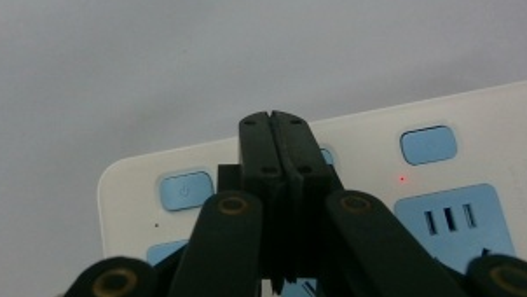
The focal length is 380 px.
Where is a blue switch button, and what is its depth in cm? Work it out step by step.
Position in the image: (428, 144)
Edge pixels: (402, 150), (455, 140)
Span in pixels = √((455 − 402)² + (150 − 140)²) = 54 px
True span ≈ 1.8 cm
Distance from the camera = focal length × true span ÷ span in pixels = 380 × 1.8 ÷ 54 = 12.7 cm
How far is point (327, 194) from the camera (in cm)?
7.7
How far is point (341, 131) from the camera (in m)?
0.131
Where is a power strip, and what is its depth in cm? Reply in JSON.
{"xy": [472, 158], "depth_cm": 12.6}
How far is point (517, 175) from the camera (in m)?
0.125
